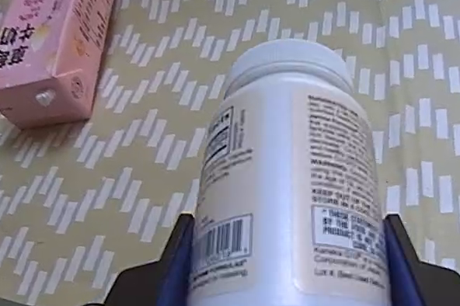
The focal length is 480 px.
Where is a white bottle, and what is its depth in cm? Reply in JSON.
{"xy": [290, 258], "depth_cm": 8.7}
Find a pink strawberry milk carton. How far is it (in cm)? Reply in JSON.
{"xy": [40, 75], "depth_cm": 19.8}
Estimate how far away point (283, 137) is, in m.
0.108
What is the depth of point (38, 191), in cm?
19.5
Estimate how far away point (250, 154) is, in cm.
10.7
